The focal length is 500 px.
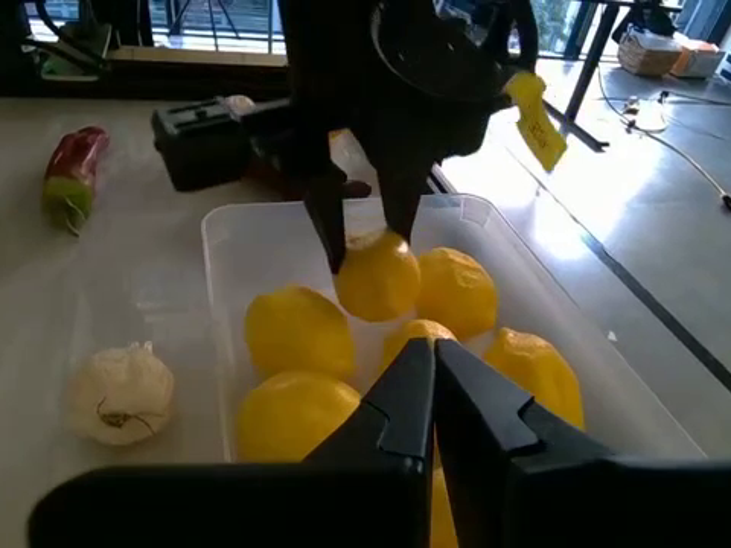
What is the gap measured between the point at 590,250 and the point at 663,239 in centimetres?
43.4

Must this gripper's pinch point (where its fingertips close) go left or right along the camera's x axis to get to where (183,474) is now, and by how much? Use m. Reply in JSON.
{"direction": "left", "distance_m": 0.029}

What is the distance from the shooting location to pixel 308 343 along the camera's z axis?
0.255m

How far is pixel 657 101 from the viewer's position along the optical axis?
12.258ft

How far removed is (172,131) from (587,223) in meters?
2.298

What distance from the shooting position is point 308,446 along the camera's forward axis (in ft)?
0.680

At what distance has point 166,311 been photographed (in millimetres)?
315

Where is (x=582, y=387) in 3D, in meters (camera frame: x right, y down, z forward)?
(0.118, 0.062, 0.261)

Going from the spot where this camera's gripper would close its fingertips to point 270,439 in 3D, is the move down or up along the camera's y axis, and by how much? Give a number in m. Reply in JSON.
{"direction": "down", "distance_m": 0.053}

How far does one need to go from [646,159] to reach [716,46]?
264.9cm

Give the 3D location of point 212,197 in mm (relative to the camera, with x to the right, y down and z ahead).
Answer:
(-127, -64, 420)

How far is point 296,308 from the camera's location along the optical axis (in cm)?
26.4

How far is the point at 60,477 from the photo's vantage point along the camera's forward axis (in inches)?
9.03

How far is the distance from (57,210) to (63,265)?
0.048 meters

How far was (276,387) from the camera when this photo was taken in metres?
0.224

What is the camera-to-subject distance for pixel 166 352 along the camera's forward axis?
290 mm

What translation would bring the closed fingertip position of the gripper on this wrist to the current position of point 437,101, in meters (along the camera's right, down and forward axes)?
(0.010, -0.082, 0.071)

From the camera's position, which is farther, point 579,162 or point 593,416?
point 579,162

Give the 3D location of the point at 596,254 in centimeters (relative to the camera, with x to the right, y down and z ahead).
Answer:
(97.4, -7.9, 202.3)

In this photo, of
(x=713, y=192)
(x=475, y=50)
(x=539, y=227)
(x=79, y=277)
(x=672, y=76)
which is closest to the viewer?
(x=475, y=50)

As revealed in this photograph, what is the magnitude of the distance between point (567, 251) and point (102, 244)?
6.442 ft

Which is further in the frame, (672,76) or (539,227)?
(672,76)

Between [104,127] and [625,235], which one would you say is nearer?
[104,127]

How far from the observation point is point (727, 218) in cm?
241.1

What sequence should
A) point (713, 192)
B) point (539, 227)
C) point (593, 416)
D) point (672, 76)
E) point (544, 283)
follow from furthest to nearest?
point (672, 76) > point (713, 192) > point (539, 227) > point (544, 283) > point (593, 416)

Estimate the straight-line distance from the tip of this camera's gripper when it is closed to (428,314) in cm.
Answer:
19.3

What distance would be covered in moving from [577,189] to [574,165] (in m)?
0.302
